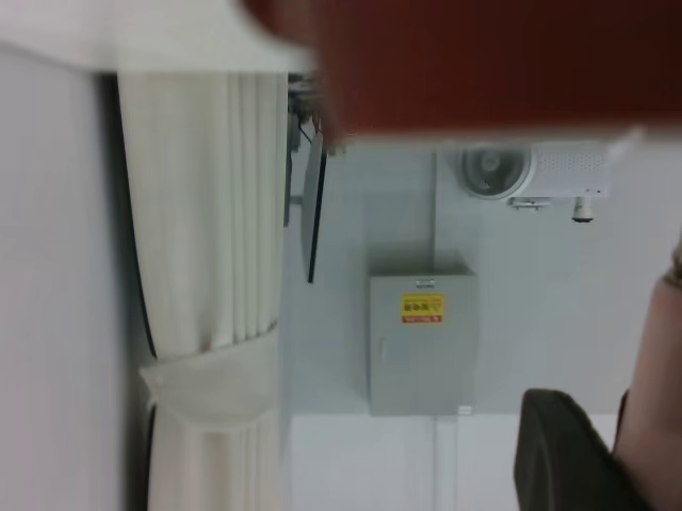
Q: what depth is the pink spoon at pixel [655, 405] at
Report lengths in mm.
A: 114 mm.
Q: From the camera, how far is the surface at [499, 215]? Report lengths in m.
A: Around 3.250 m.
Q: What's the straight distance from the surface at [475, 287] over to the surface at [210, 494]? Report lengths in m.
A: It comes to 2.640 m.
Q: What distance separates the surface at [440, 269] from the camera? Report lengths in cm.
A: Its depth is about 328.9 cm.
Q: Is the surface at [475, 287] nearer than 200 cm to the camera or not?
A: nope
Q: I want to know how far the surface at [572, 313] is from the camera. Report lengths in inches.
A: Somewhere near 130.3 in.
